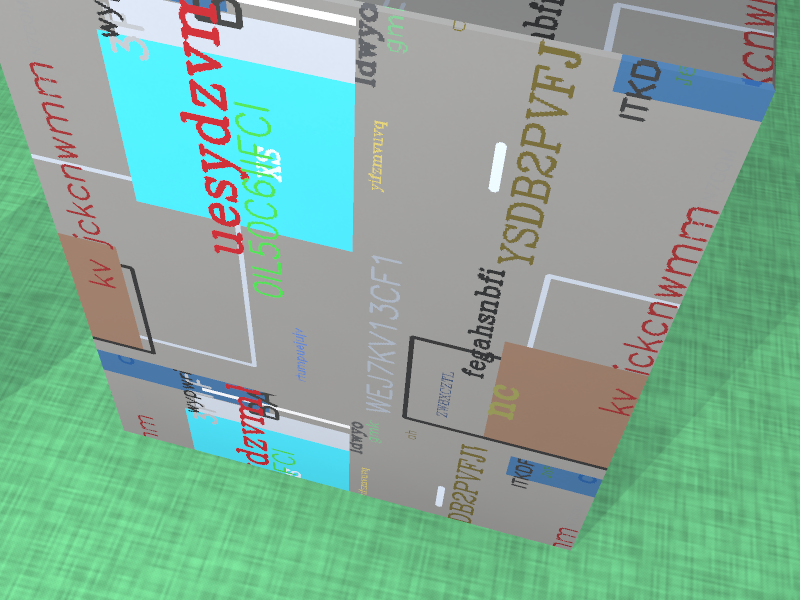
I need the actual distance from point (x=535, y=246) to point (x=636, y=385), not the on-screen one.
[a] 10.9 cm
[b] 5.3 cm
b

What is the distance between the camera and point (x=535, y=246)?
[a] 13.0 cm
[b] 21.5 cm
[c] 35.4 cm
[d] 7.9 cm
b

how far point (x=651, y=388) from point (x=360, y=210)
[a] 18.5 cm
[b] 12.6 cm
a

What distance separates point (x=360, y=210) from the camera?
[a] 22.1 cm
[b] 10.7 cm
a

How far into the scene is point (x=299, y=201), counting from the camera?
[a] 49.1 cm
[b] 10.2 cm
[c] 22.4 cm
c

